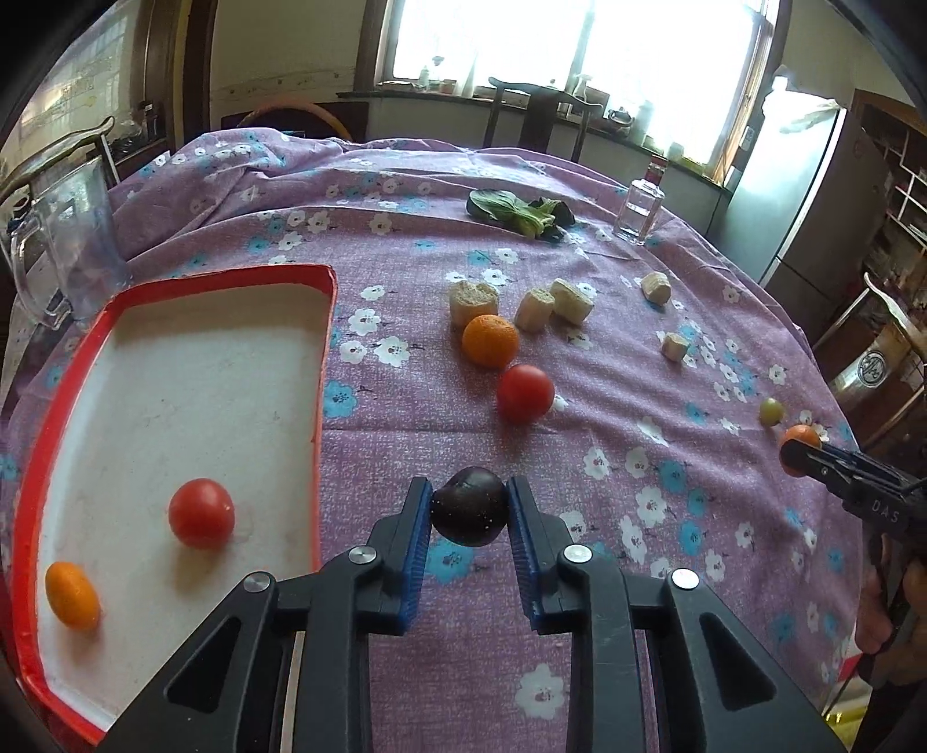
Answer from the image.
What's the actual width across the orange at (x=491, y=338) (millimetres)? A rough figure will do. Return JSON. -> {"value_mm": 35}
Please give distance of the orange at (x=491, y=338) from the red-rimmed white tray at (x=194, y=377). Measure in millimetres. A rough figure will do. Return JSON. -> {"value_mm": 191}
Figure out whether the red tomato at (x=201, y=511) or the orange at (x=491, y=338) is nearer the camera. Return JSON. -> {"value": "red tomato"}
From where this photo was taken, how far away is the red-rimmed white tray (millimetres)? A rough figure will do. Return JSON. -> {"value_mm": 177}
